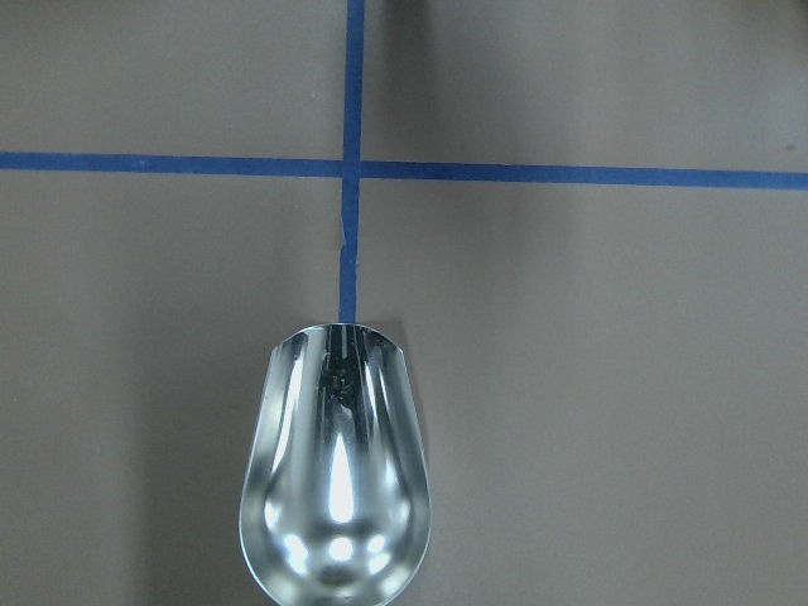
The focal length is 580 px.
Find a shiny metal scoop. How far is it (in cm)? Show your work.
Location: (335, 499)
Edge pixels: (249, 465), (424, 465)
Size in the image = 424 − 249 = 175 px
True size ≈ 9.2 cm
Distance from the camera = focal length × true size ÷ size in the image = 580 × 9.2 ÷ 175 = 30.5 cm
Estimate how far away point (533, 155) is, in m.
0.334
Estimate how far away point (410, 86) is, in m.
0.332
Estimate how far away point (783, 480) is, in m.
0.338
